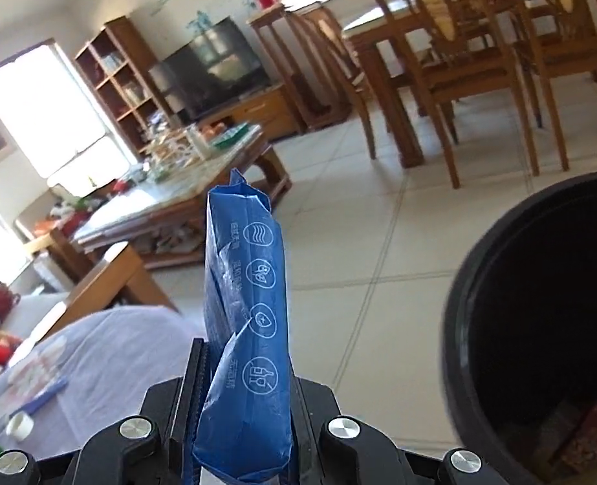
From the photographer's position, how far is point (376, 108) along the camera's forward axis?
3.02 meters

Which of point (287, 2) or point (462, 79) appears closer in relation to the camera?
point (462, 79)

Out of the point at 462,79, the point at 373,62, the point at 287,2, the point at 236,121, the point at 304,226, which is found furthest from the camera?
the point at 236,121

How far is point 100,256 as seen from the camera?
8.971 feet

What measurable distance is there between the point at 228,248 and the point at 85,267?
3266mm

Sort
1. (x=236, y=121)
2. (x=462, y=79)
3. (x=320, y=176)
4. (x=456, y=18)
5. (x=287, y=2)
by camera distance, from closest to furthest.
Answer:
(x=456, y=18) < (x=462, y=79) < (x=320, y=176) < (x=287, y=2) < (x=236, y=121)

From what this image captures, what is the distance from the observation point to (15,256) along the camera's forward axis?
314.8 cm

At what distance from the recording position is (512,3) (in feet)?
3.98

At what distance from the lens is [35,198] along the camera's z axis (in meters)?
3.38

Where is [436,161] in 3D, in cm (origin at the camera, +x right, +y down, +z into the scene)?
(72.4, -41.5, 197.4)

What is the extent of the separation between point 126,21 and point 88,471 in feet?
15.79

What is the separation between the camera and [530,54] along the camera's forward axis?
1323 mm

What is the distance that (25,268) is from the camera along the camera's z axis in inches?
123.43

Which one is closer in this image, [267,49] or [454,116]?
[454,116]

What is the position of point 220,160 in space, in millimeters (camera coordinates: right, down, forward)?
(-427, -458, 2171)

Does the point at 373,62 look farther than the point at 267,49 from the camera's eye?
No

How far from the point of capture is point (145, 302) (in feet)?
4.45

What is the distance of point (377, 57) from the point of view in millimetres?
1792

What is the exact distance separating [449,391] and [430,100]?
1593mm

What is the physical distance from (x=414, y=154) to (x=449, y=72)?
0.60 metres

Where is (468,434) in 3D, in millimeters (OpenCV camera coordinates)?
(94, 98, 181)

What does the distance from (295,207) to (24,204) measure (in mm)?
2826

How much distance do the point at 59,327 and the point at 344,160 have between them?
1.98 metres
